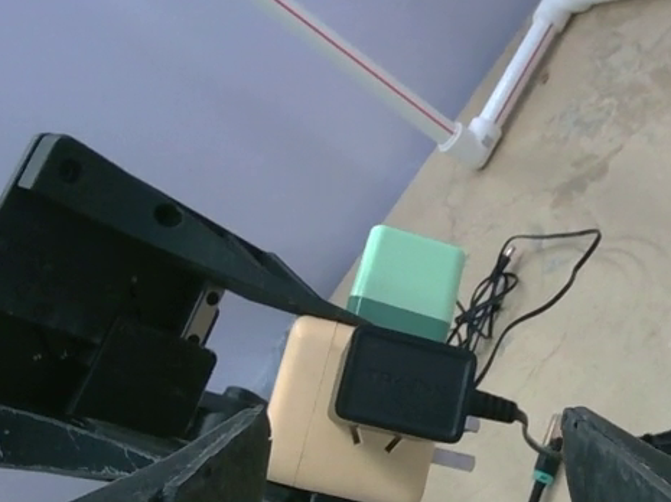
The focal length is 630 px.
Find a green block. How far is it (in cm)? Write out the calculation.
Position in the image: (410, 269)
Edges: (359, 268), (456, 297)
Size in pixels = √((456 - 359)² + (297 - 268)²) = 101 px
Real size ≈ 4.0 cm
Distance from the camera = focal length · real size / size in pixels = 630 · 4.0 / 101 = 25.0 cm
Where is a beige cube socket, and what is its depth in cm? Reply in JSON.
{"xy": [321, 463], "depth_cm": 20.1}
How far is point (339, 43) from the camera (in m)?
0.543
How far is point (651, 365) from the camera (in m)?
0.373
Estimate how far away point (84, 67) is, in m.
0.632
